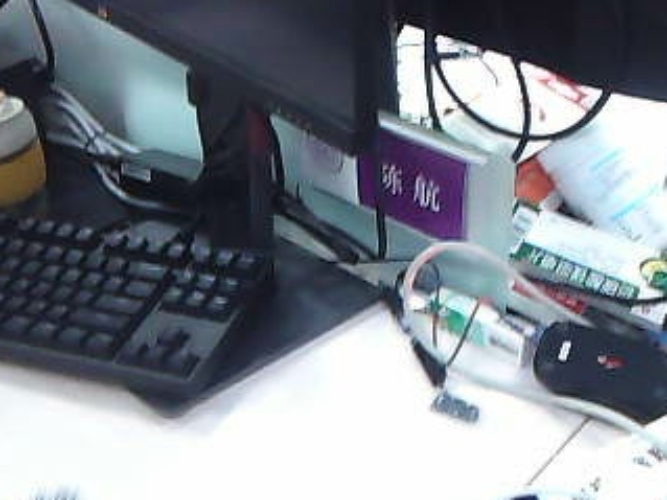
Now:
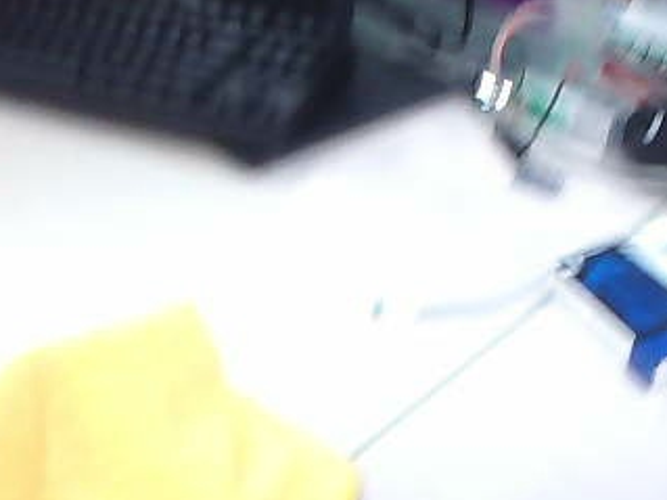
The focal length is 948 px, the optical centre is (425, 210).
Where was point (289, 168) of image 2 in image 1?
[208, 408]
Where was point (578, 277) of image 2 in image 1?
out of view
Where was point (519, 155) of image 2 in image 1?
[437, 380]
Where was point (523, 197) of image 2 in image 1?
[442, 425]
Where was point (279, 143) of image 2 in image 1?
[197, 387]
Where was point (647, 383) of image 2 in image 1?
out of view
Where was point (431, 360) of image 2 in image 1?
out of view
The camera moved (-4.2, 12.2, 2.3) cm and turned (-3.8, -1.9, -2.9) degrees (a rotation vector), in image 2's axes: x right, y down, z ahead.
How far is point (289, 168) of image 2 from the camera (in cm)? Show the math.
Match in image 1: (208, 408)
Lens distortion: small
Corrected for the turn = (208, 408) rotated by (3.8, 1.9, 2.9) degrees = (235, 332)
Disparity in y = 332 - 168 = 164 px
Pixels from centre = 332 - 210 = 122 px
Depth = (focal length × move down - pixels from centre × move ahead) / disparity = (948 × 12.2 - 122 × 2.3) / 164 = (11565.6 - 280.6) / 164 = 11285 / 164 = 68.8 cm
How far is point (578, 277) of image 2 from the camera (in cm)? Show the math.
Match in image 1: out of view, so can't triangulate
Estimated depth ≈ 56.0 cm
